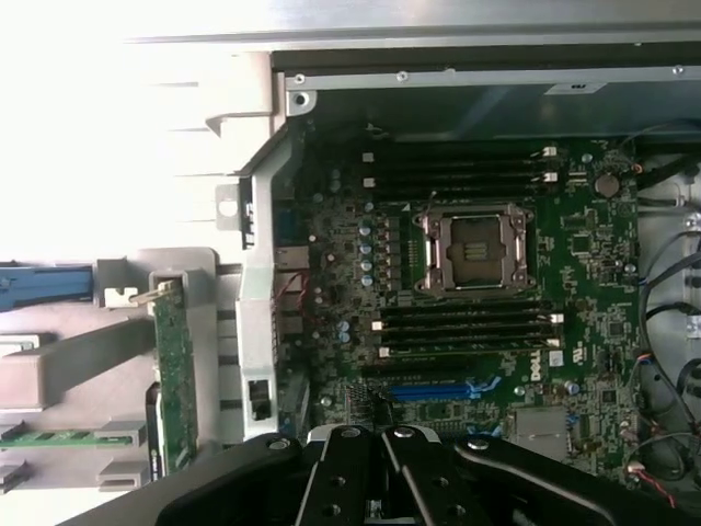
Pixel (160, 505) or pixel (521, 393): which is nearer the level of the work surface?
The one that's lower is pixel (521, 393).

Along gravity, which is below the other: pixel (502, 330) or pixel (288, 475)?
The one that's lower is pixel (502, 330).

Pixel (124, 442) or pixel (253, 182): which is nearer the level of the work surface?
The one that's lower is pixel (124, 442).

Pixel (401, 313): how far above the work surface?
Measured up from the work surface, pixel (401, 313) is at 1.8cm.

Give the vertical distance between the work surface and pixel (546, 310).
Measured up from the work surface, pixel (546, 310) is at 1.9cm.

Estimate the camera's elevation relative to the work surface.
The camera is 37.4cm above the work surface.

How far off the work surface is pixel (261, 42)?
Measured up from the work surface, pixel (261, 42) is at 0.0cm.

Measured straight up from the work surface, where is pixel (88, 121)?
Pixel (88, 121) is 0.0cm above the work surface.

